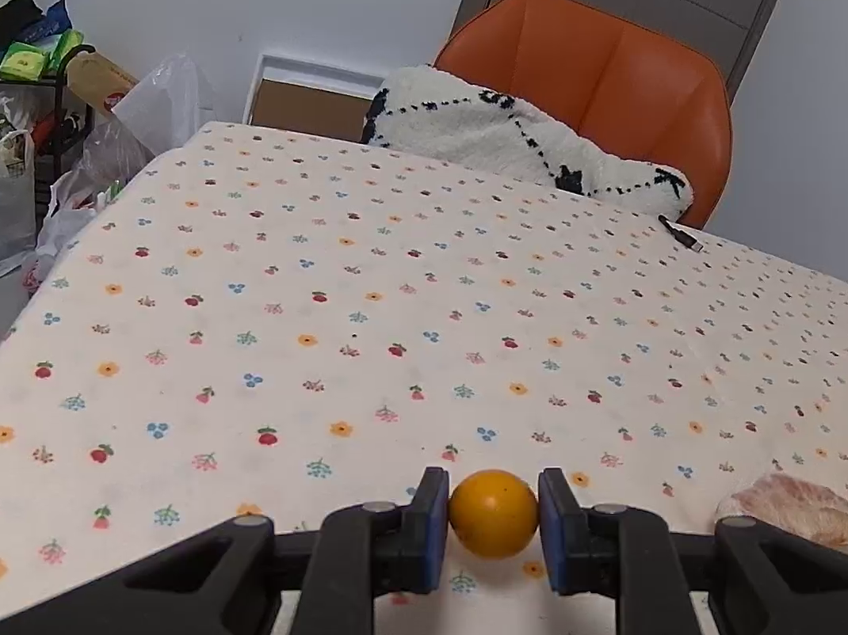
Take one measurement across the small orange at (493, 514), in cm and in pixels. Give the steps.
Actual size ~ 2.3 cm
Edge pixels: (493, 469), (493, 559)
Apparent size = 559 - 469 = 90 px
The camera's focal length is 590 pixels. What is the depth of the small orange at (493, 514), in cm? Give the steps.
Distance = focal length * actual size / apparent size = 590 * 2.3 / 90 = 15.1 cm
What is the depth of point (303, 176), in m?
0.346
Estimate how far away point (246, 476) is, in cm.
16.9
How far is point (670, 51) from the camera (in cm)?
85.0
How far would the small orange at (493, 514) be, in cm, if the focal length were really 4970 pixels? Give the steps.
Distance = focal length * actual size / apparent size = 4970 * 2.3 / 90 = 127.0 cm
